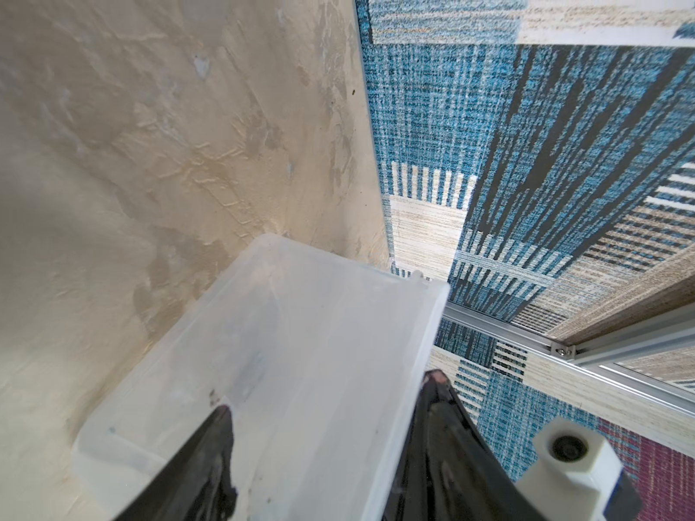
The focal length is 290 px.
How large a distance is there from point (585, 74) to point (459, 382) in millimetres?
565

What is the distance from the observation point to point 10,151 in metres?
0.070

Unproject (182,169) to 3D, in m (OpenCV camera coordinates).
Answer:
(-0.068, -0.035, 0.116)

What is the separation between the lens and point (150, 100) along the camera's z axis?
9.7 cm

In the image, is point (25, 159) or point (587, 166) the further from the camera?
point (587, 166)

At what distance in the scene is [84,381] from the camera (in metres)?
0.103

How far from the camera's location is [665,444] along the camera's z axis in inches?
21.23

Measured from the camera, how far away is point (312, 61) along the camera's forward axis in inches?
6.76

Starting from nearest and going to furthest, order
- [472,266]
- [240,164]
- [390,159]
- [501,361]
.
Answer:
[240,164] → [390,159] → [472,266] → [501,361]

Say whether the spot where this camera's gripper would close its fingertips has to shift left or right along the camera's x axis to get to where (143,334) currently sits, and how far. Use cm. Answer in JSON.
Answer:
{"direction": "left", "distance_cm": 8.2}

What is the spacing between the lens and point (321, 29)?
171 mm

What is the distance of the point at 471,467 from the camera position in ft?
0.224

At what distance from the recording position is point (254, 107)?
0.459 ft

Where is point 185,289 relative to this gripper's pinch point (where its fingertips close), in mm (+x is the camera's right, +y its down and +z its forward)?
(-72, -35, 38)

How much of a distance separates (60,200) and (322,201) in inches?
6.55

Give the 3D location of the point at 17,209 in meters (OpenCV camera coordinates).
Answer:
(-0.090, -0.013, 0.075)

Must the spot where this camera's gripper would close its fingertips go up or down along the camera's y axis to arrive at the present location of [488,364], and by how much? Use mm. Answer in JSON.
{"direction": "down", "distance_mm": 159}

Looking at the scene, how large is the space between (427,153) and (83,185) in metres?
0.324

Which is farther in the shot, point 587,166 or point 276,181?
point 587,166

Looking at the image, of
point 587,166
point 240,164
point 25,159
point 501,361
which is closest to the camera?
point 25,159

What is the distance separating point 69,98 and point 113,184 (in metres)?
0.026

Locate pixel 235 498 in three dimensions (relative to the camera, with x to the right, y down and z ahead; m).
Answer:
(-0.031, 0.062, 0.081)

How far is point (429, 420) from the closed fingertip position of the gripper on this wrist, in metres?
0.031

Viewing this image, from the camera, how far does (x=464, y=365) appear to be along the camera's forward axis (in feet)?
2.135

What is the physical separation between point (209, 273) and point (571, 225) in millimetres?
384

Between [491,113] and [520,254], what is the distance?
232mm
